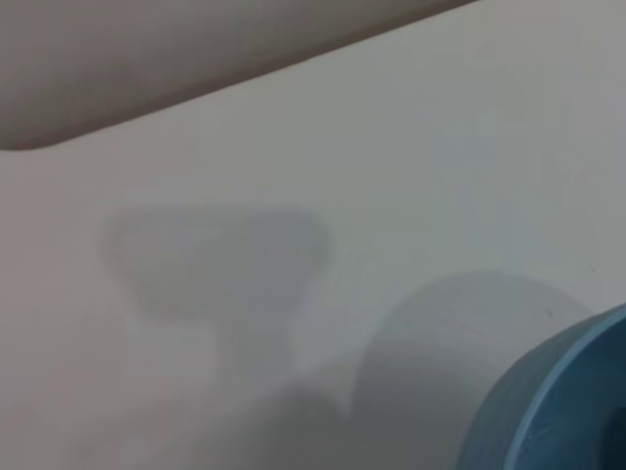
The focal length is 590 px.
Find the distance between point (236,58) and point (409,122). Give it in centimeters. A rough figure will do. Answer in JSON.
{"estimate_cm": 11}
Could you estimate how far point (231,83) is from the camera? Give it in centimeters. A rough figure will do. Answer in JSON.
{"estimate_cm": 36}
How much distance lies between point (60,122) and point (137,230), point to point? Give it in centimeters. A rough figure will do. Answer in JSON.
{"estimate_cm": 10}
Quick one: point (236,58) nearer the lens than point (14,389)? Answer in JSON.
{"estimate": false}
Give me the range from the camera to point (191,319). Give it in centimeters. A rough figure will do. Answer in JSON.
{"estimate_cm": 26}
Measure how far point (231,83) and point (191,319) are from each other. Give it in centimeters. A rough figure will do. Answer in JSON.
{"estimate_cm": 16}
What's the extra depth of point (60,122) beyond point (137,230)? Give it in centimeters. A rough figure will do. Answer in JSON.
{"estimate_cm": 5}
